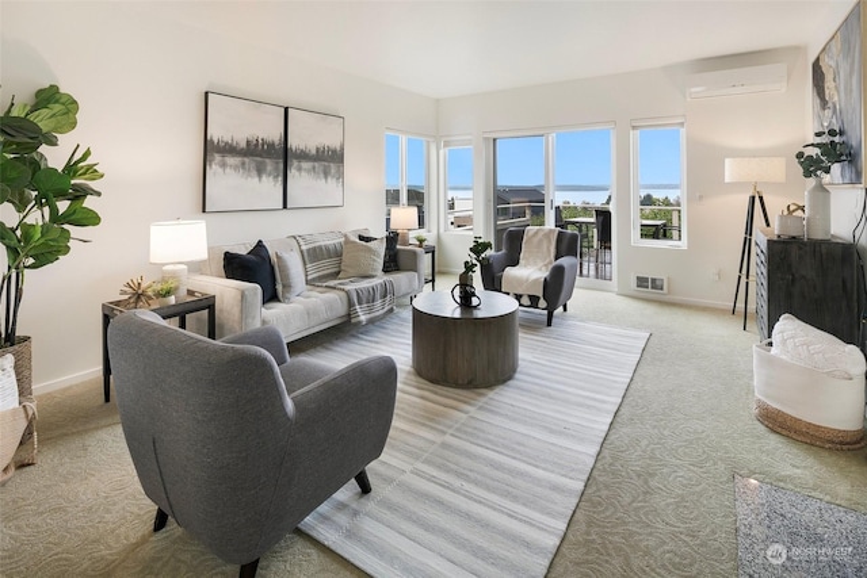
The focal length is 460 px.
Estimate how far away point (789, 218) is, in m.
3.426
